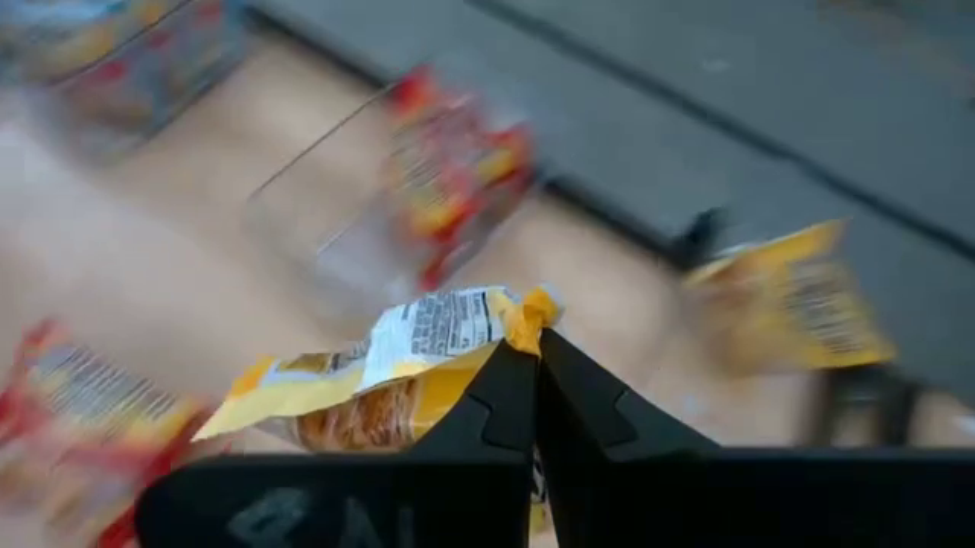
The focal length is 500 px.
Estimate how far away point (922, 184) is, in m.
1.712
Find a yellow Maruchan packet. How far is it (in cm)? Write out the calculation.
Position in the image: (786, 317)
Edges: (760, 244), (813, 369)
Size in pixels = √((813 − 760)² + (369 − 244)²) = 136 px
Actual size ≈ 10.8 cm
Distance from the camera = focal length × actual size ÷ size in pixels = 500 × 10.8 ÷ 136 = 39.7 cm
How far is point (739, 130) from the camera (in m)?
1.735
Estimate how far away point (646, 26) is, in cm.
191.7
